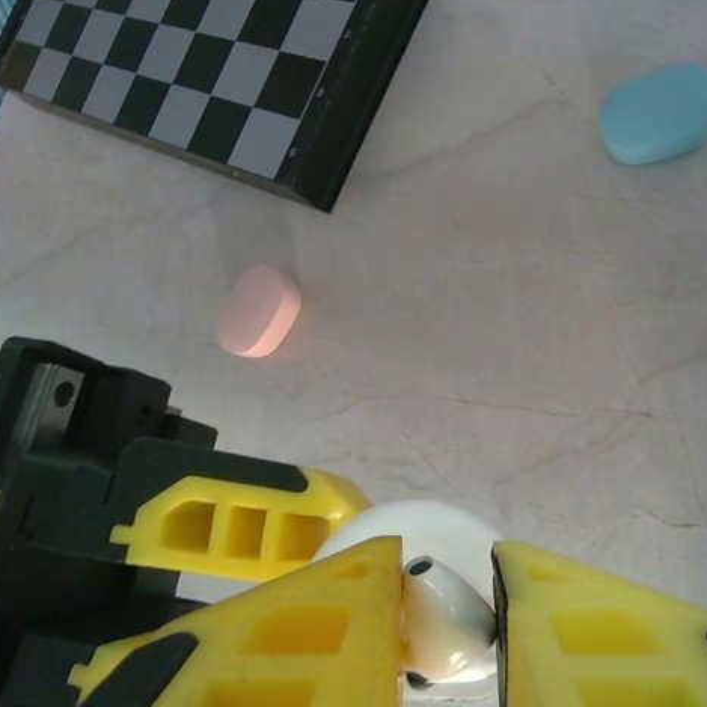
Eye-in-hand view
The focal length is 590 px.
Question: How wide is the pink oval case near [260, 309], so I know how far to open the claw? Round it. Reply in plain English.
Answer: From the image, the width of the pink oval case near [260, 309] is estimated at 4 cm.

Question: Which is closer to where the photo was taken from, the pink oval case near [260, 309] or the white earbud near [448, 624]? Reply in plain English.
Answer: The nearer to the camera, of the pink oval case near [260, 309] and the white earbud near [448, 624], is the white earbud.

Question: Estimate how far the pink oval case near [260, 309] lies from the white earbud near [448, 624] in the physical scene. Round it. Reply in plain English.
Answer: The estimated distance from the pink oval case near [260, 309] to the white earbud near [448, 624] is 31 cm.

